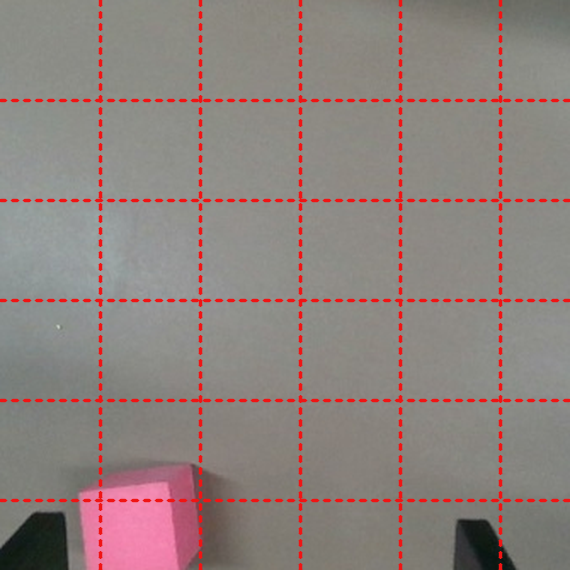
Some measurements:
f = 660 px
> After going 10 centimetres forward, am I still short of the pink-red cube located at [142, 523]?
Yes.
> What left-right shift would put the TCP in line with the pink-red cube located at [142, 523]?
From here, 9.0 centimetres to the left.
